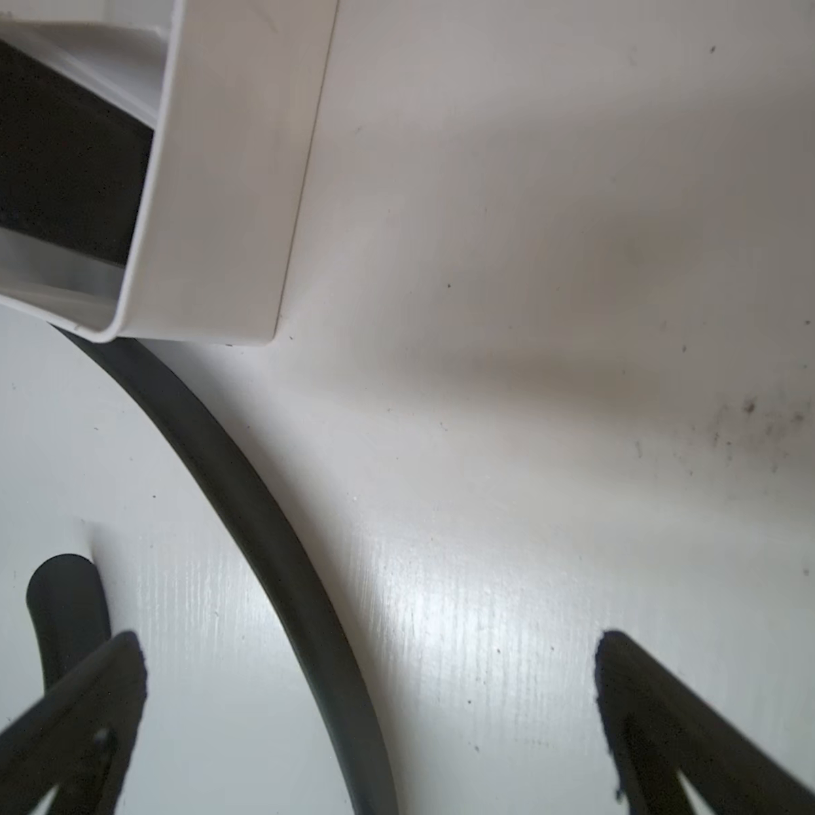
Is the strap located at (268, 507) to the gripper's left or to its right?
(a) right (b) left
(b)
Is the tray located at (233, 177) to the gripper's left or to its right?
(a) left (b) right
(a)
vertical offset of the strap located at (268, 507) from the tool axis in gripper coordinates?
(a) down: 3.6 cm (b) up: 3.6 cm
(a)
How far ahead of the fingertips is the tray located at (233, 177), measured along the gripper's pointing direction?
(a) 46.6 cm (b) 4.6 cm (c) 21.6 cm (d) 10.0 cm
(d)
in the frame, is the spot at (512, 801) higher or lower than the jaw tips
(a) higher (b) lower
(b)
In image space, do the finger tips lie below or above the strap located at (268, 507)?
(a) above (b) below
(b)
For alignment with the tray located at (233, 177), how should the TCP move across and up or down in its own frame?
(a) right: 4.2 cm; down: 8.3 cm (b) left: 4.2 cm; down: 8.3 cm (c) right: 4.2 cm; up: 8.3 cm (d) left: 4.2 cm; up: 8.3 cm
(d)
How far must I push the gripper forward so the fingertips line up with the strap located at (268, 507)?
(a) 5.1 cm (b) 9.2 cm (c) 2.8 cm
(b)
